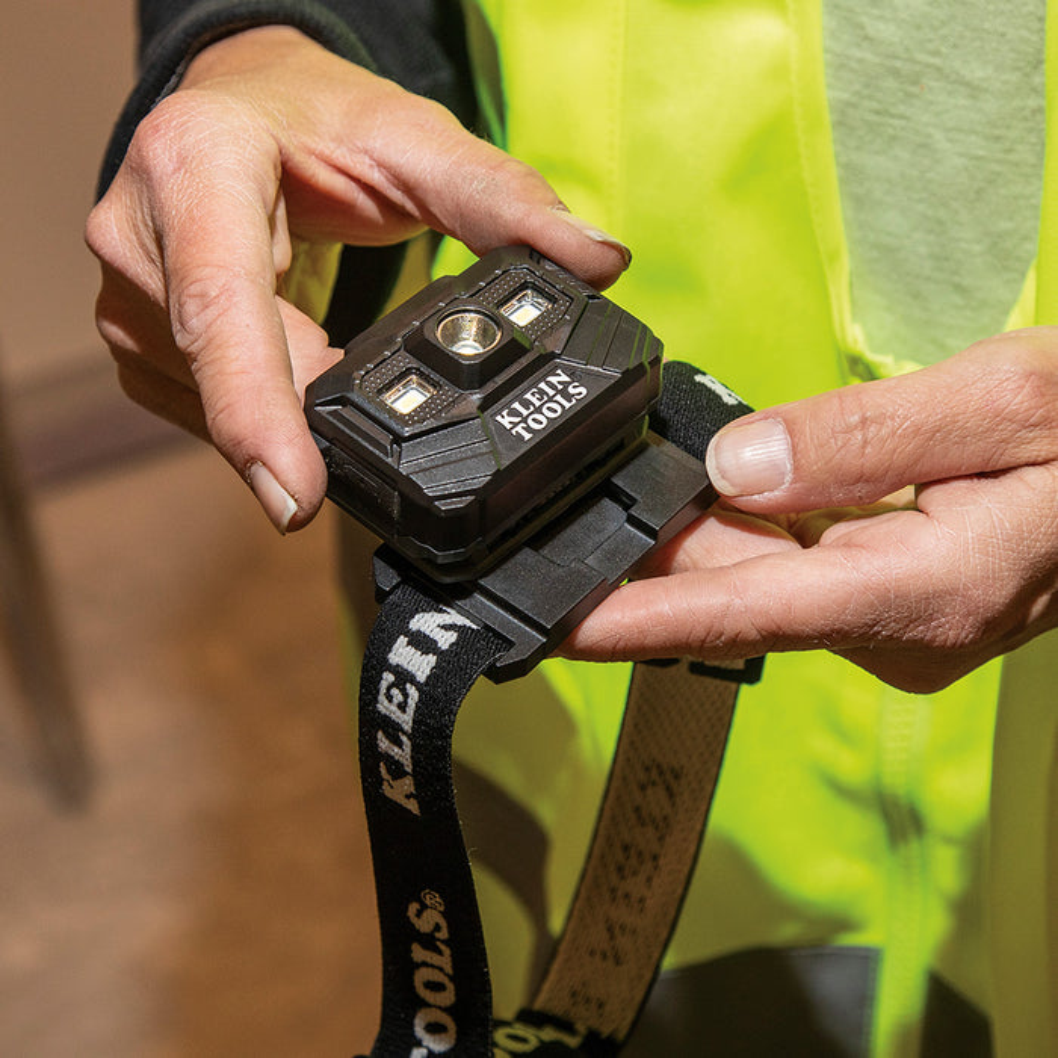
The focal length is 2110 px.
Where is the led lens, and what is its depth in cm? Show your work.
Position in the image: (467, 333)
Endpoints: (437, 333), (499, 333)
Apparent span = 499 − 437 = 62 px
Physical span ≈ 1.3 cm
Distance = focal length × physical span / apparent span = 2110 × 1.3 / 62 = 44.2 cm
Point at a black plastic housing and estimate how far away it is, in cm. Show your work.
Position in the image: (484, 411)
Endpoints: (336, 502), (638, 321)
Apparent span = √((638 − 336)² + (502 − 321)²) = 352 px
Physical span ≈ 7.0 cm
Distance = focal length × physical span / apparent span = 2110 × 7.0 / 352 = 42.0 cm
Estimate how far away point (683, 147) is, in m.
0.456
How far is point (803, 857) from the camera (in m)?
0.501
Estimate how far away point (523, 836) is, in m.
0.514
